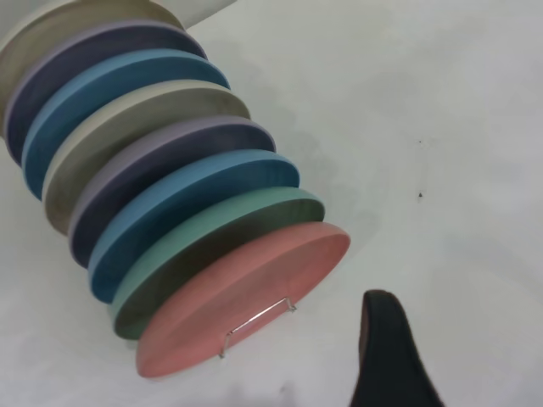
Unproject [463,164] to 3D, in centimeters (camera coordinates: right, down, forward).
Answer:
(21.0, -5.2, 58.9)

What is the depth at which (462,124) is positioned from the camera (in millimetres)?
606

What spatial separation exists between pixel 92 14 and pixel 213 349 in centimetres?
29.1

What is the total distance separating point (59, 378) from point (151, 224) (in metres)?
0.245

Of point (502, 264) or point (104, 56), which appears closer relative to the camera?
point (104, 56)

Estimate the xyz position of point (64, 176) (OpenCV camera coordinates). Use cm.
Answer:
(-15.2, -2.4, 37.4)

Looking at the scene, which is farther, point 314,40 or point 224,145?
point 314,40

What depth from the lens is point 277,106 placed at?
1.971ft

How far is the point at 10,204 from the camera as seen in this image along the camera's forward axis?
1.791 ft

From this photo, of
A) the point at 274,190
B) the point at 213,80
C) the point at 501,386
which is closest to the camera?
the point at 274,190

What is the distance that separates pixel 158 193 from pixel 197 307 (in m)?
0.079

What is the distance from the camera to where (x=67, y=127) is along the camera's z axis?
0.383 meters

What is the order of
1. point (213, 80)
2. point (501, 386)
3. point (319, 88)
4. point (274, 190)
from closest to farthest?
1. point (274, 190)
2. point (213, 80)
3. point (501, 386)
4. point (319, 88)

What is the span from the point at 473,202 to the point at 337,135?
0.168 m

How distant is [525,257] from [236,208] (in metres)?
0.369

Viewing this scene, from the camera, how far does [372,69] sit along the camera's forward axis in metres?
0.622

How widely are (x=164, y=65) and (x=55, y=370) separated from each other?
309mm

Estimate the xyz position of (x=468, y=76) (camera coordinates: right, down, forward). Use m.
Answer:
(0.229, -0.159, 0.626)

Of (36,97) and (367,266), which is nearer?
(36,97)

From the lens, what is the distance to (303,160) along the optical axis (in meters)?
0.582

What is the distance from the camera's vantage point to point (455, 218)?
0.569 m

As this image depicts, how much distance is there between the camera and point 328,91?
0.610 m

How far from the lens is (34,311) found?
51.3 cm
